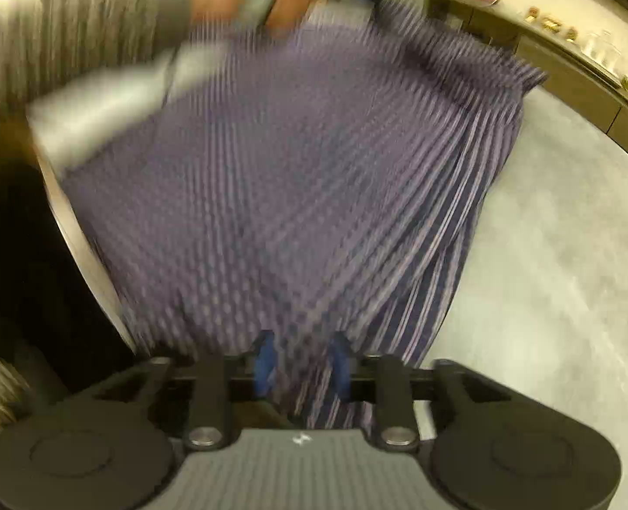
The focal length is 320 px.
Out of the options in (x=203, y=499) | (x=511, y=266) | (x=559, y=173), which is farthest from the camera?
(x=559, y=173)

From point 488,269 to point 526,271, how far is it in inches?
1.74

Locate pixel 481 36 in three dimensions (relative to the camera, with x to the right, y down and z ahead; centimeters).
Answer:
(92.3, -118.8, 131.1)

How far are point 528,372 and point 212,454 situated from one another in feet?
0.803

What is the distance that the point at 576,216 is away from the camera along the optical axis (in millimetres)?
299

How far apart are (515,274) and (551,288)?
0.044m

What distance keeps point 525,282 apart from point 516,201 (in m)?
0.103

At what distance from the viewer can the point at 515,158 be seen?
1.151ft

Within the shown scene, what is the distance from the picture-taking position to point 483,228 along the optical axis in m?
0.280

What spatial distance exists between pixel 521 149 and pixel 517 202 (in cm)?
12.1

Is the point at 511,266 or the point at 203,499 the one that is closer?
the point at 203,499

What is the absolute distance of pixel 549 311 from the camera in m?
0.232

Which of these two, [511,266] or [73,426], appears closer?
[73,426]

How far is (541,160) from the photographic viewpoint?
1.163ft

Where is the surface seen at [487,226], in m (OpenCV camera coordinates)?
(0.166, -0.028, 0.282)

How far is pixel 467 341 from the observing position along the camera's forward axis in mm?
219

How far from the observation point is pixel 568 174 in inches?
13.53

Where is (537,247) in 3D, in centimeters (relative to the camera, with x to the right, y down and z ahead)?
(22.1, -0.9, 27.1)

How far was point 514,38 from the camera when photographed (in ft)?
3.865

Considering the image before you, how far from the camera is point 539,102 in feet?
1.527

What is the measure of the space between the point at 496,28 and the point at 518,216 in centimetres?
167.2

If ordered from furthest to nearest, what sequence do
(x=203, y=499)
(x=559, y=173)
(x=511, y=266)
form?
(x=559, y=173) > (x=511, y=266) > (x=203, y=499)
